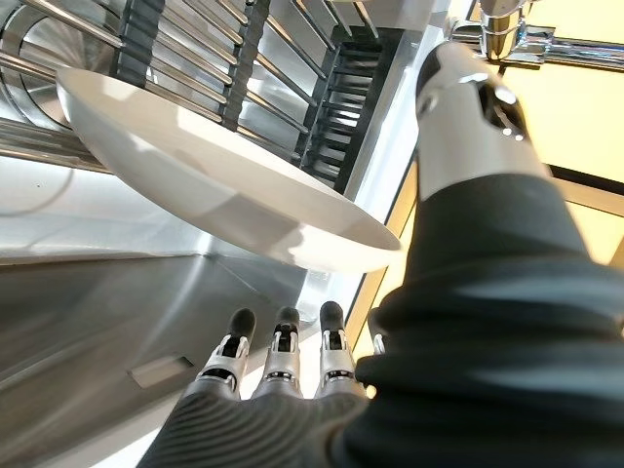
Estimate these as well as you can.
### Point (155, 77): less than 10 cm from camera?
No.

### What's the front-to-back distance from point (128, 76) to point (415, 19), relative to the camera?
7.8 cm behind.

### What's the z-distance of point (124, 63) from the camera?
Close to 22.7 cm.

